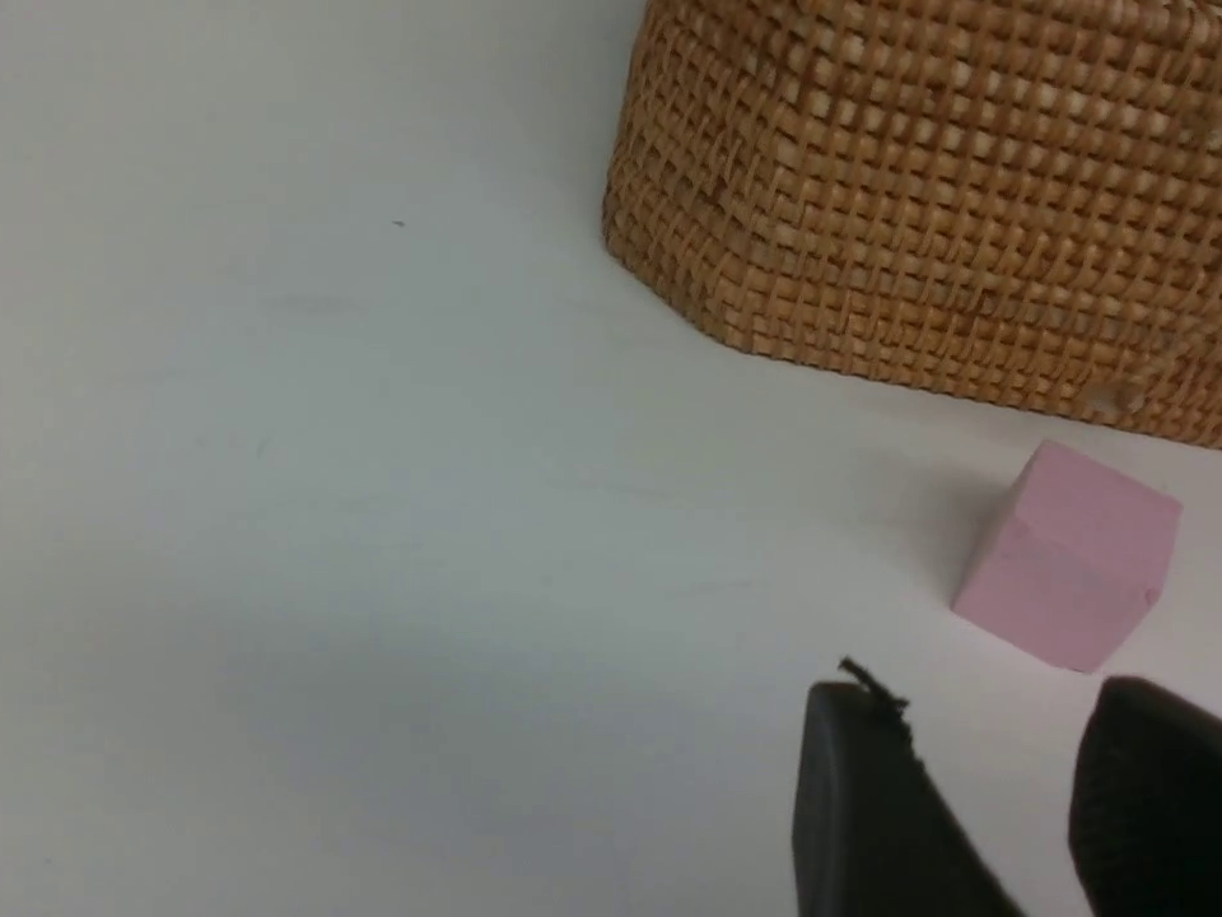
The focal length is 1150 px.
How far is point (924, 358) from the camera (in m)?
0.32
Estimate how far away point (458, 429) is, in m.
0.29
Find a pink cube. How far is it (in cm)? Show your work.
Pixel: (1067, 553)
Edge pixels: (1025, 651), (1121, 473)
Apparent size = sqrt((1121 - 1025)^2 + (651 - 473)^2) = 202 px
True size: about 4.7 cm
Depth = focal length * true size / apparent size = 1150 * 4.7 / 202 = 26.8 cm
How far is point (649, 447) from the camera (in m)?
0.30
